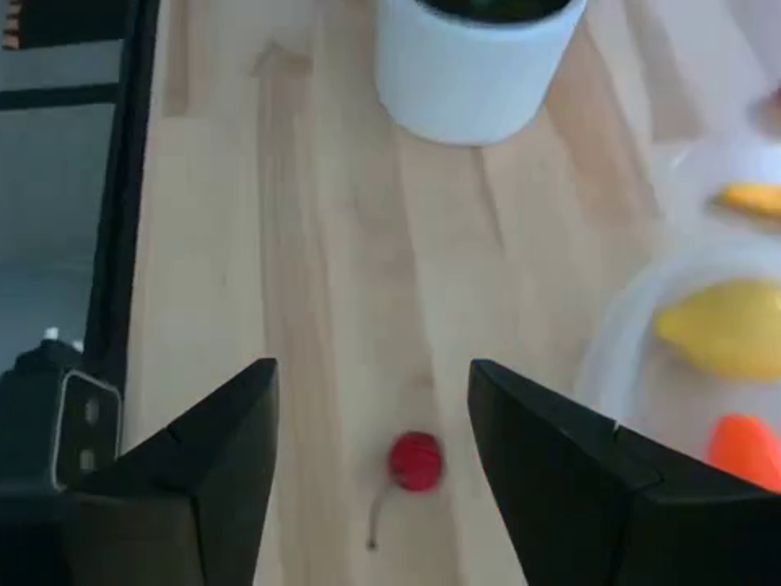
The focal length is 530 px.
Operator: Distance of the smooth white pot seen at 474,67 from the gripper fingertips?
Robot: 19.2 centimetres.
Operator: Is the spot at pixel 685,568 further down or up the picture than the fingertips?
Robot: Down.
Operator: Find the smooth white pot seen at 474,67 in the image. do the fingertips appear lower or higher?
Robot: Lower.
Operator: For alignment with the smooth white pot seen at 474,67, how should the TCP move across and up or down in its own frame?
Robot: Right: 5.3 centimetres, up: 6.7 centimetres.
